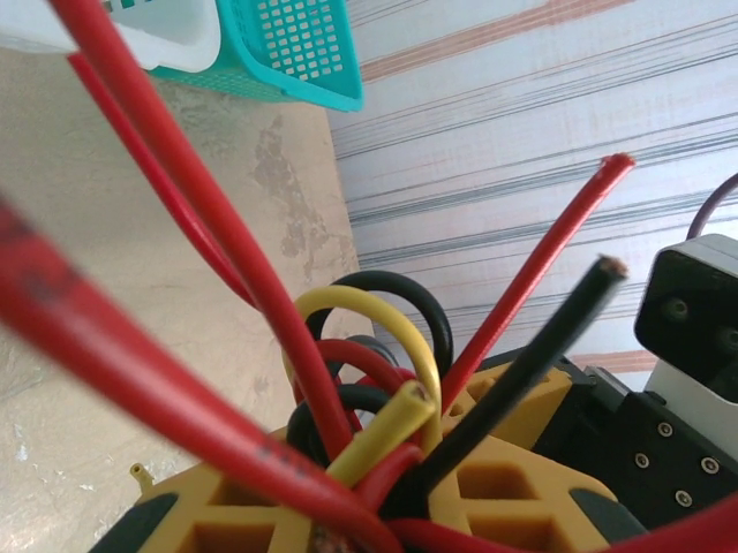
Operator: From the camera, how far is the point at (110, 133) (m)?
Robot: 0.307 m
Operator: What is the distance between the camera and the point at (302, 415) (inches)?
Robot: 3.0 in
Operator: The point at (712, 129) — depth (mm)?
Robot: 597 mm
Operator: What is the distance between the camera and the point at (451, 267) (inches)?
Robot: 29.2 in
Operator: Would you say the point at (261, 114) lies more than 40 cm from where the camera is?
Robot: yes
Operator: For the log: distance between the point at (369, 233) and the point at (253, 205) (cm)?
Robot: 33.5 cm
